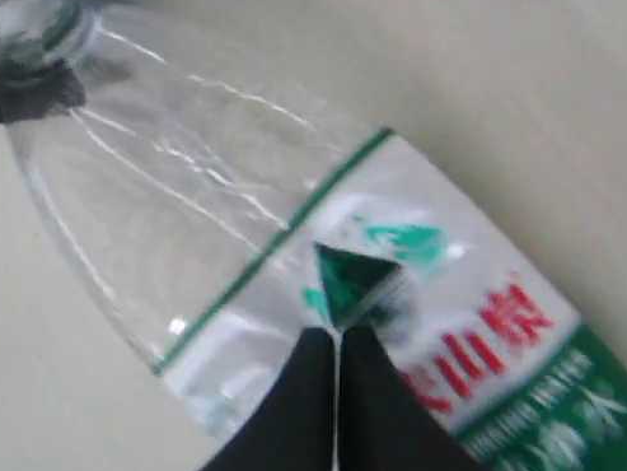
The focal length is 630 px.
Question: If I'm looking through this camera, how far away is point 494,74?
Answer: The depth is 12.2 cm.

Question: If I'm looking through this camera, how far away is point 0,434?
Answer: Maybe 25.5 cm.

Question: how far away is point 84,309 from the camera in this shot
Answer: Somewhere near 20.6 cm.

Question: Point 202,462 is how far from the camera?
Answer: Looks like 20.9 cm.

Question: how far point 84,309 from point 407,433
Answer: About 15.1 cm apart.

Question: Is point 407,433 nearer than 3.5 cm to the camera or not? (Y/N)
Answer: N

